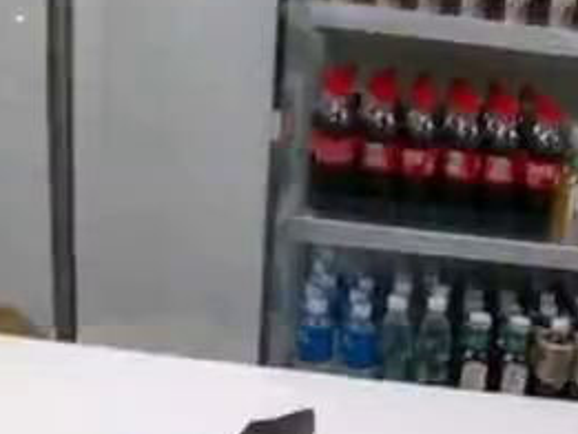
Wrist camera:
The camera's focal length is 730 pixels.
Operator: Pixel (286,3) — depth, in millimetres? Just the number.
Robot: 1113
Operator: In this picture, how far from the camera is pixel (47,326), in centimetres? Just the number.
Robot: 205.4
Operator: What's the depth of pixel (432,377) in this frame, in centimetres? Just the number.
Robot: 128.7
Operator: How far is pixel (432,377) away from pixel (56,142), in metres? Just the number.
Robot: 1.141
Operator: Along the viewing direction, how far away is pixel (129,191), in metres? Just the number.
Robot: 1.934
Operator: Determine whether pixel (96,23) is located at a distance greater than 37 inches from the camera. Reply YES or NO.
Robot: YES
